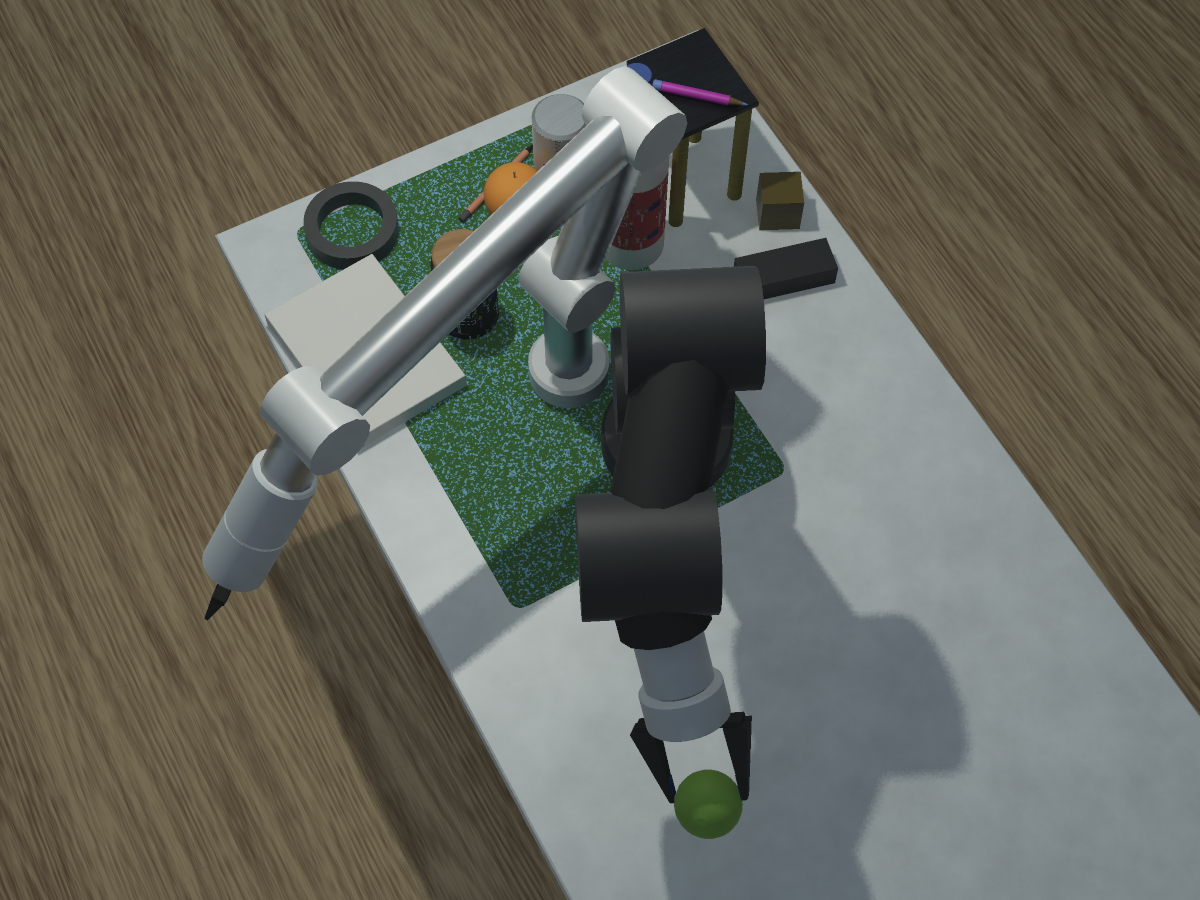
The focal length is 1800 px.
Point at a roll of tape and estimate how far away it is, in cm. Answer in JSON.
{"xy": [345, 198], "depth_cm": 210.7}
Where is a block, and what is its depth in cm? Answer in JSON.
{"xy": [793, 267], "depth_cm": 204.3}
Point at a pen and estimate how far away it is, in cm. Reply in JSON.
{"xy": [695, 93], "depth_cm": 196.0}
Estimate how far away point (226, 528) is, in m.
1.695
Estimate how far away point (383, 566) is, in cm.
279.4
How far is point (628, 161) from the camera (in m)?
1.695
